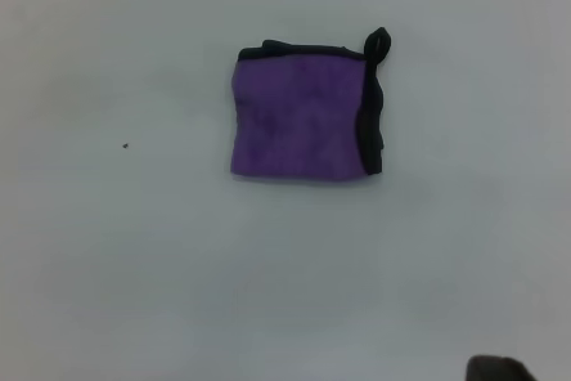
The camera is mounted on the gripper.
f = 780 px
the rag camera range ... 58.2 centimetres.
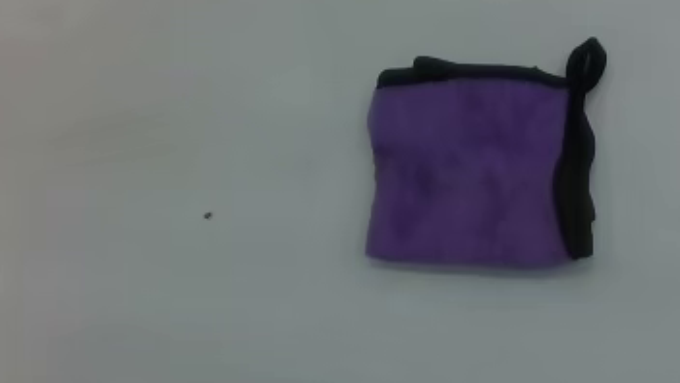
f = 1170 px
the rag camera range ... 58.3 centimetres.
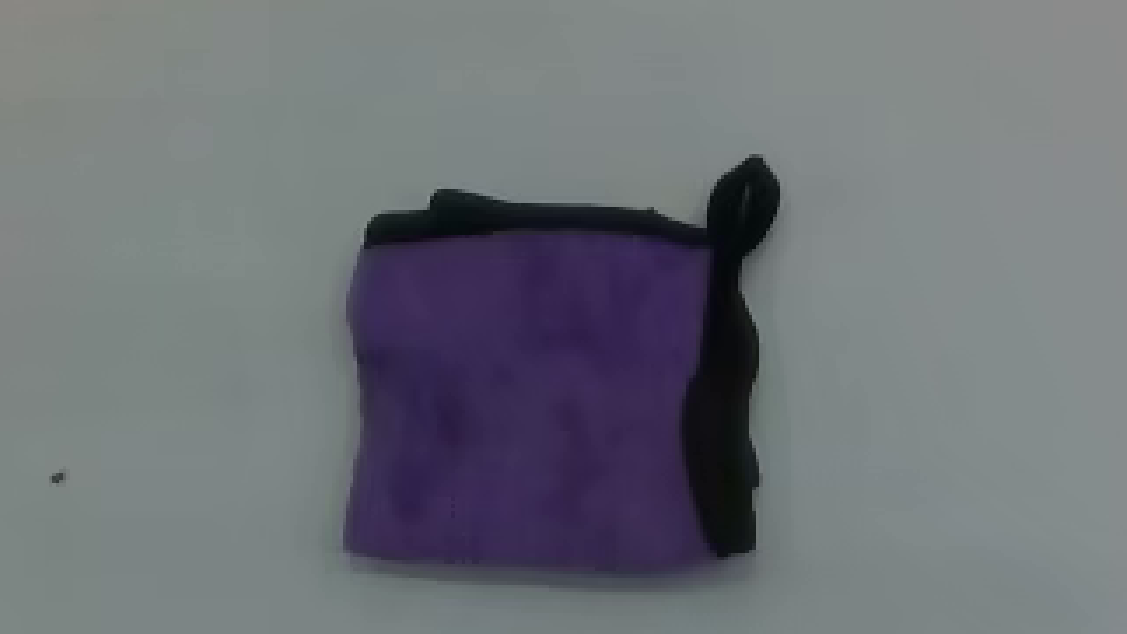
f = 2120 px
the rag camera range ... 58.2 centimetres.
